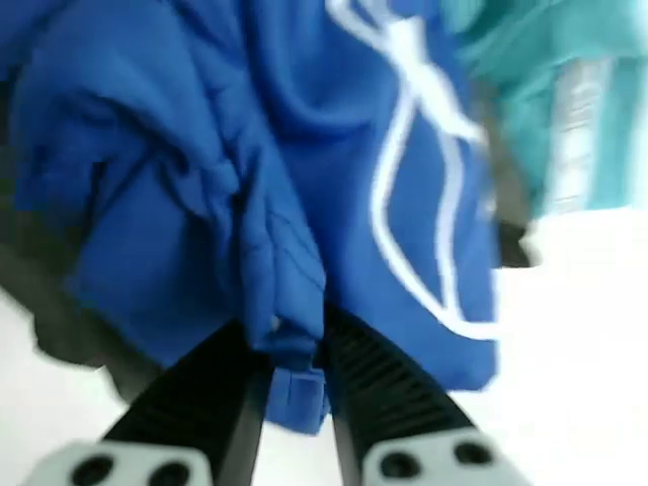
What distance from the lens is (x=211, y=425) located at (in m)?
0.083

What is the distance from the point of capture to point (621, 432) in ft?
0.698

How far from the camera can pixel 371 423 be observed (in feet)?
0.277

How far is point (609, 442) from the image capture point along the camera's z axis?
0.704ft

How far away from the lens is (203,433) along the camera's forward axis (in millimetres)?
81

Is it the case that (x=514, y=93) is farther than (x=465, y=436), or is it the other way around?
(x=514, y=93)

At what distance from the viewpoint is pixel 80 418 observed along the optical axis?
0.681 feet

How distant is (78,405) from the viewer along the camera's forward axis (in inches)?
8.09

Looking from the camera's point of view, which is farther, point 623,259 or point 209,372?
point 623,259

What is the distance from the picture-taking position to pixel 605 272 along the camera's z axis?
18.5 centimetres

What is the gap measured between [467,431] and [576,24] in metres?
0.122

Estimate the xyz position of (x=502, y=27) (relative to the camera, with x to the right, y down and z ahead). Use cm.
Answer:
(5.6, -6.2, 13.7)

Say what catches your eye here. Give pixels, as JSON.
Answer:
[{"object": "teal shirt", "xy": [546, 90]}, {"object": "dark garment", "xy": [61, 305]}, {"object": "blue shirt", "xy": [201, 182]}]

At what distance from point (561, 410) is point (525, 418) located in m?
0.016

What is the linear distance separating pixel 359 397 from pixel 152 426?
0.039 m

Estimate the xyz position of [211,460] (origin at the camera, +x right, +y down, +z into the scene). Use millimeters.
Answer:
(-17, 37, 76)

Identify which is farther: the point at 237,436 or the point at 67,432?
the point at 67,432

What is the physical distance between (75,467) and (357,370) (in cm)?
5.5
